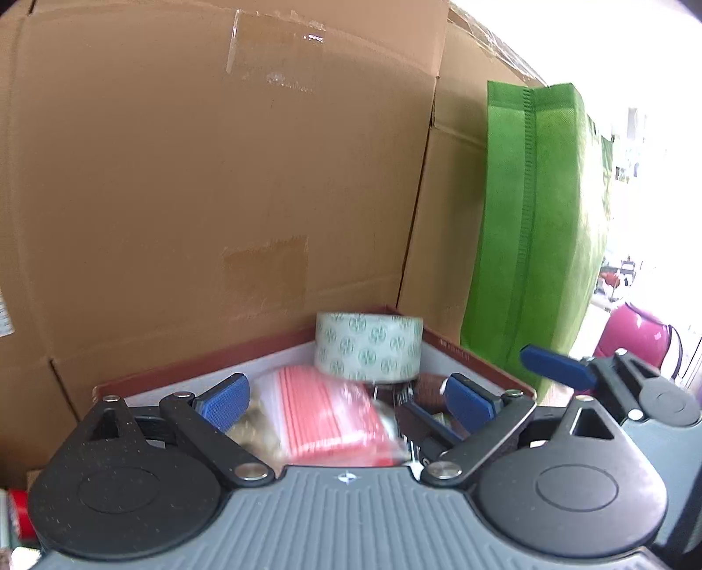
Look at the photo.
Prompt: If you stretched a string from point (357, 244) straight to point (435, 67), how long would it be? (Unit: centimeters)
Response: 19.3 cm

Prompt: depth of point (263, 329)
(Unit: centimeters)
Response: 25.8 cm

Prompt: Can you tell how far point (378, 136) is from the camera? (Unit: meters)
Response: 0.245 m

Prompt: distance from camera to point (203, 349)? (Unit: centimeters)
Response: 22.9 cm

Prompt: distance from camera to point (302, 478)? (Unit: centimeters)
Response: 5.8 cm

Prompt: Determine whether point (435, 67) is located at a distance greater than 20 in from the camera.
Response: Nope

